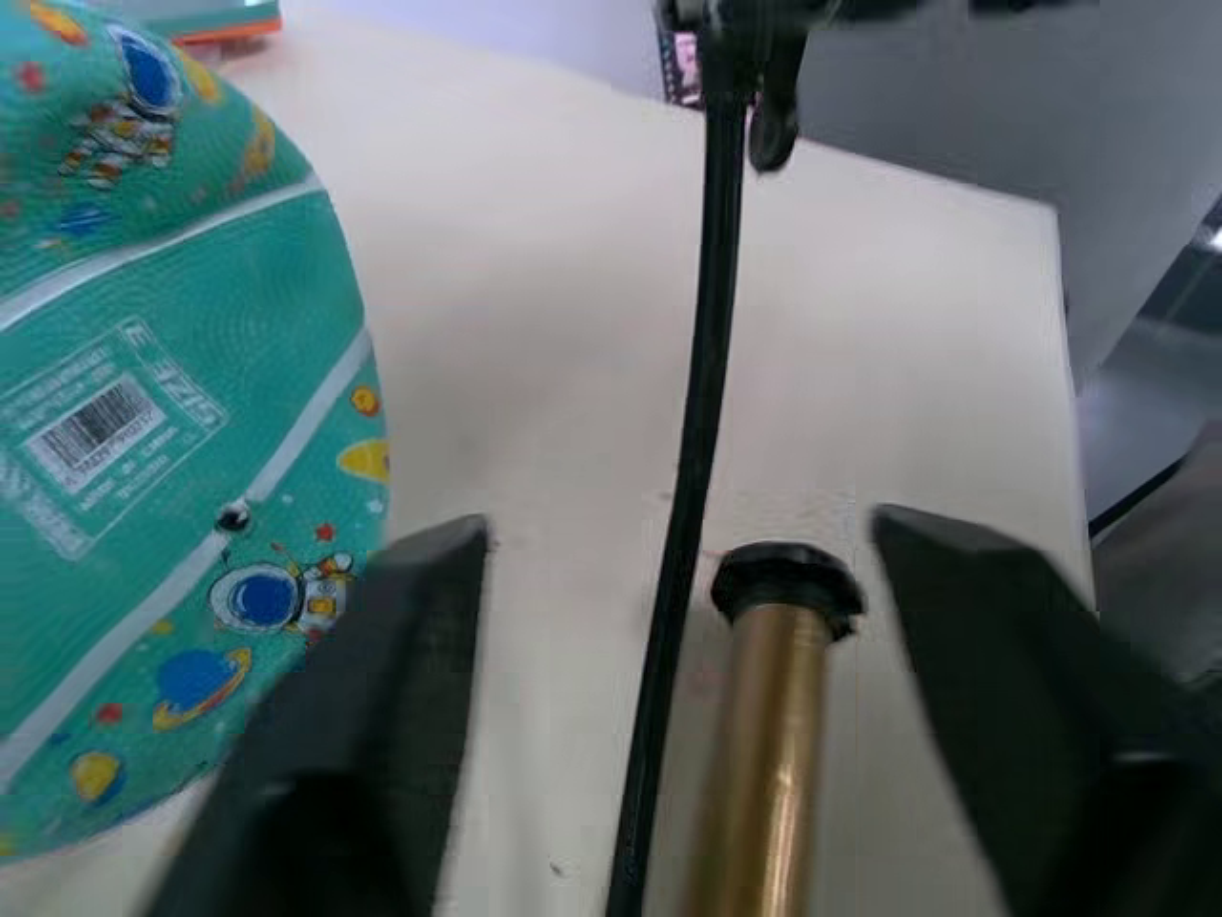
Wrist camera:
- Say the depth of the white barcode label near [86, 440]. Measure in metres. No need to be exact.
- about 0.16 metres
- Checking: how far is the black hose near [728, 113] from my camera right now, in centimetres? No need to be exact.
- about 12 centimetres
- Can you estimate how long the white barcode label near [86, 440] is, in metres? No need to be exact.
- about 0.03 metres
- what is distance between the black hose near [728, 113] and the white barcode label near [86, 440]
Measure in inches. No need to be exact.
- about 6 inches
